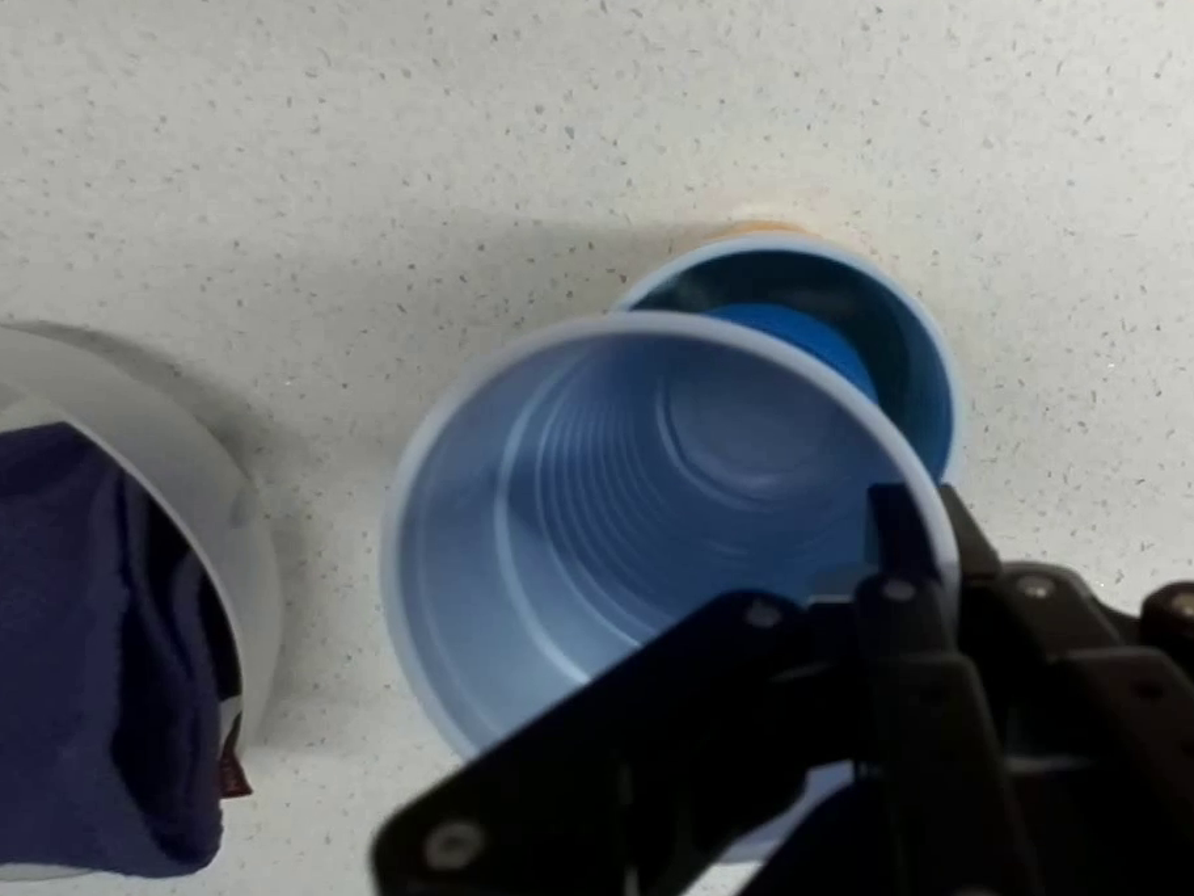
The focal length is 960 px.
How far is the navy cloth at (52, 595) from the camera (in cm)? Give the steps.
True size ~ 15.3 cm
Opposite edges: (50, 425), (56, 863)
Size in pixels = sqrt((56 - 50)**2 + (863 - 425)**2) = 438 px
Distance = focal length * true size / size in pixels = 960 * 15.3 / 438 = 33.5 cm
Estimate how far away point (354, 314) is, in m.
0.351
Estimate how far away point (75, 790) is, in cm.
29.1
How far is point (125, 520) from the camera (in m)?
0.328
